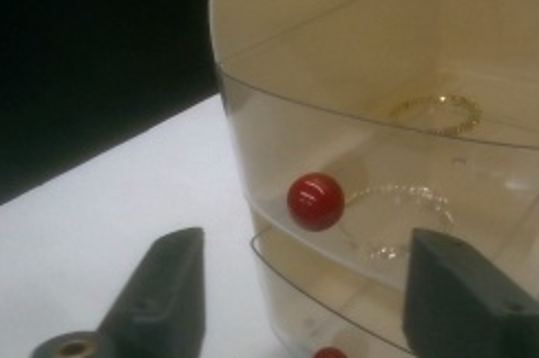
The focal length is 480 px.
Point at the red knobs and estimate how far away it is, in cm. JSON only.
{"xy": [314, 202], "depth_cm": 13.8}
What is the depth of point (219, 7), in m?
0.16
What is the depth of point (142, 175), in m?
0.45
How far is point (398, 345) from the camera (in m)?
0.17
